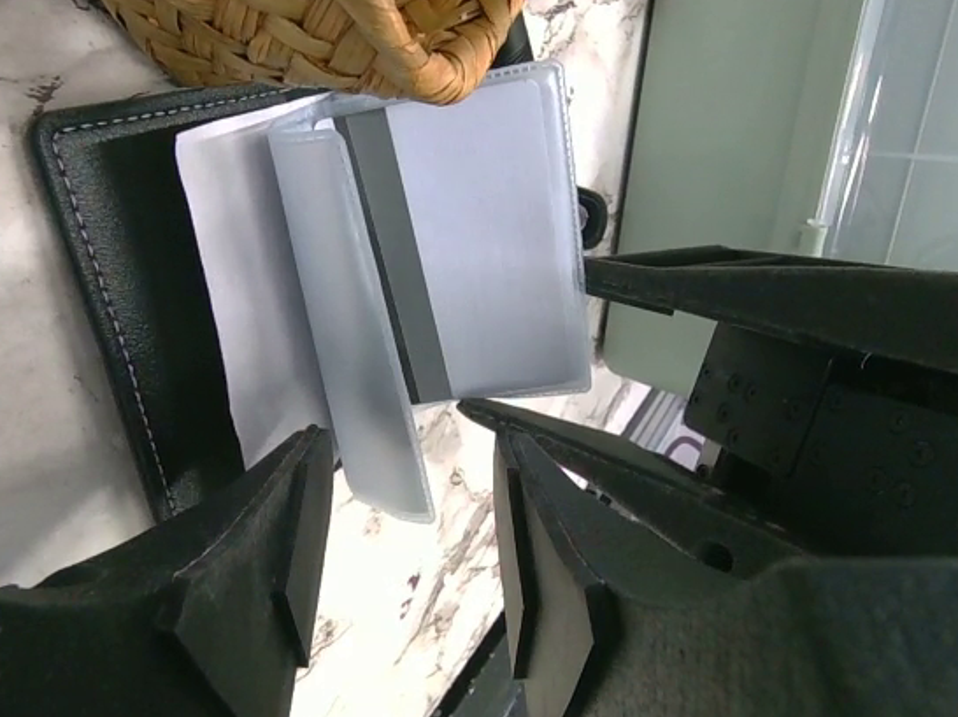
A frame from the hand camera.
Prompt: Which side of the fingers is the black card holder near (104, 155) on, and how far over? Use cm. Leave out the unit. Use signs: + is right.
Response: -5.4

Prompt: At what distance from the camera does the black card holder appear? Use cm. Leave out the unit.
Response: 12.2

